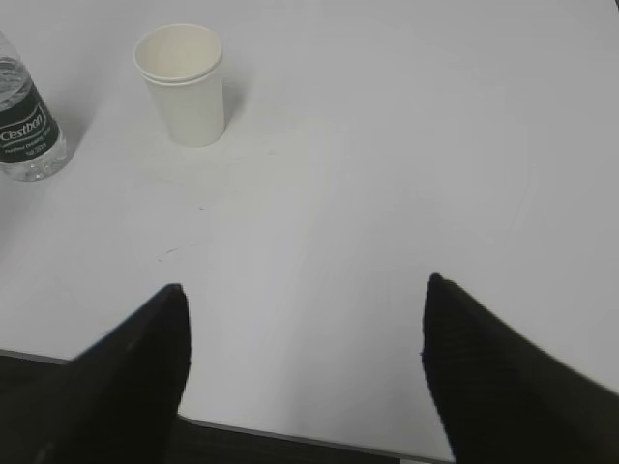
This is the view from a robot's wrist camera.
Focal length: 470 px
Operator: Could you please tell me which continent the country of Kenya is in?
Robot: Kenya is in Africa.
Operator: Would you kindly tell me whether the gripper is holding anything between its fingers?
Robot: No, there is nothing held between the gripper's fingers.
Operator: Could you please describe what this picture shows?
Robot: The picture shows a white tabletop with a white paper cup and a partly visible clear plastic bottle near the upper left, with two dark gripper fingers reaching in from the bottom.
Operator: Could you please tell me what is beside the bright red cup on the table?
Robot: The cup is actually white, and a clear plastic bottle with a dark label is to its left.
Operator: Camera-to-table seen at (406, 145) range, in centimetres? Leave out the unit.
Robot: 45.1
